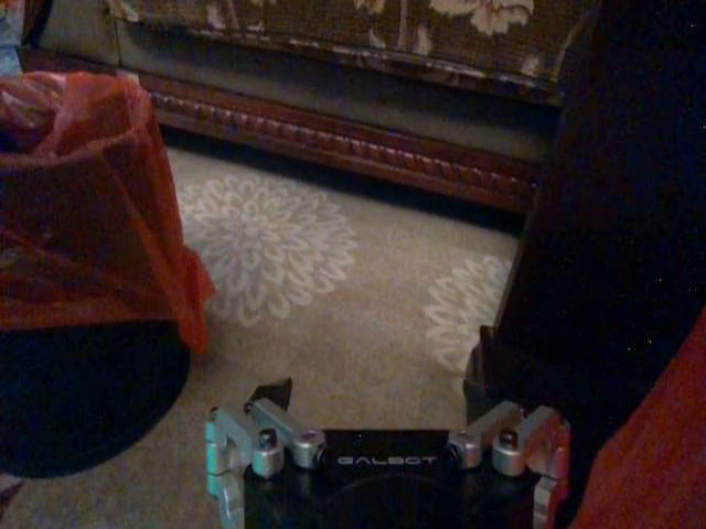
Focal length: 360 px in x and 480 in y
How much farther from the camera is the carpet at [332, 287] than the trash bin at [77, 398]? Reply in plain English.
Seen from the camera, the carpet at [332, 287] lies further off than the trash bin at [77, 398] by about 296 millimeters.
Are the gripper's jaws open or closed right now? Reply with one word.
Open
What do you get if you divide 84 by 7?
Dividing 84 by 7 gives 12.
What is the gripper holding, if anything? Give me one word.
Nothing
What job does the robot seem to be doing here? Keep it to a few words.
Unclear, possibly handling trash
